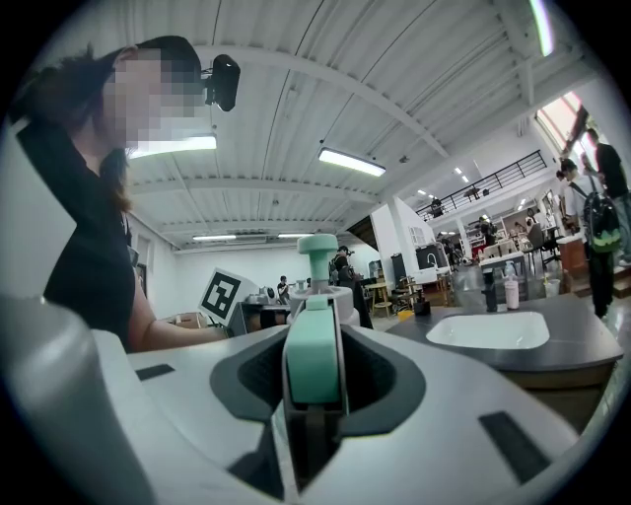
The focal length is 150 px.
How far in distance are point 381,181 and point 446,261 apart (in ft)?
7.418

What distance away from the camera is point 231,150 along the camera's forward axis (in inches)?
62.84

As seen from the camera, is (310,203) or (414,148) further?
(310,203)

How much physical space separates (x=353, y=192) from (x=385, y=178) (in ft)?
2.494

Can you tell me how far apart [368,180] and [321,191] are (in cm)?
104.3

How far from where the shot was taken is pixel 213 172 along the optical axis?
1849 mm

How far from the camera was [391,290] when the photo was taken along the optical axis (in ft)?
11.548

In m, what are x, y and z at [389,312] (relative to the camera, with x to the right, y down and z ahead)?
(1.594, 1.356, 3.036)

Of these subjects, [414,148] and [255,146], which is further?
[414,148]

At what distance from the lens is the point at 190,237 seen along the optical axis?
372.3 centimetres

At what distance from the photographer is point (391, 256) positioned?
3649mm

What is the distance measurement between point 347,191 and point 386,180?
3.054 ft

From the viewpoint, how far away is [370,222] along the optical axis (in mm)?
4495

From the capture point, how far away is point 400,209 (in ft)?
10.480

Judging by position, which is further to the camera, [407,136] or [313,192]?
[313,192]

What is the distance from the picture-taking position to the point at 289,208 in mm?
3546

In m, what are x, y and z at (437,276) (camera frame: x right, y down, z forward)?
(1.967, 0.413, 2.085)

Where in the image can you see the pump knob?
(317, 248)
